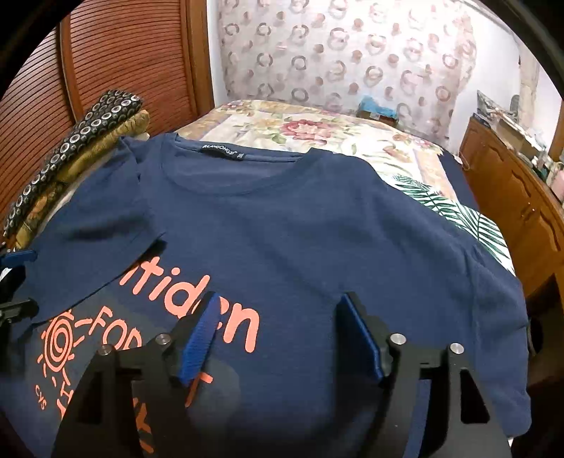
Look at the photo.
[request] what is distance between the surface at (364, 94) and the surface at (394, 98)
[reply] 0.26m
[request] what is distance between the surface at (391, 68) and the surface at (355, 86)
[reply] 0.35m
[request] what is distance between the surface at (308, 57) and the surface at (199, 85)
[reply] 0.94m
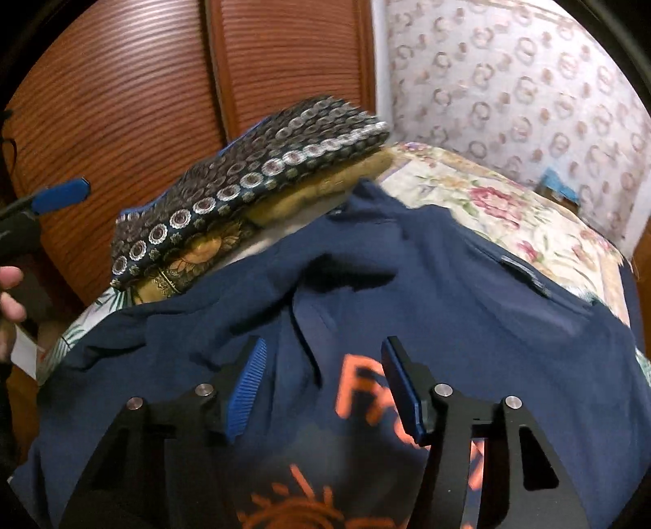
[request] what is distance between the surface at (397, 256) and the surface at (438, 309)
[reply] 0.06m
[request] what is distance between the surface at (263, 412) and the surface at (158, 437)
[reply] 0.10m
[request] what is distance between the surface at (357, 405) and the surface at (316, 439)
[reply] 0.03m
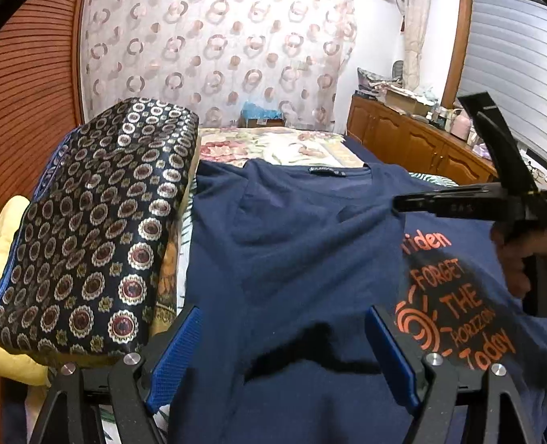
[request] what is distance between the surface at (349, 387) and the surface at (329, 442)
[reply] 0.04m
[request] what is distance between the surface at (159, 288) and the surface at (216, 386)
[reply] 0.07m
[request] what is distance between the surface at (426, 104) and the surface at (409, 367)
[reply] 2.00m
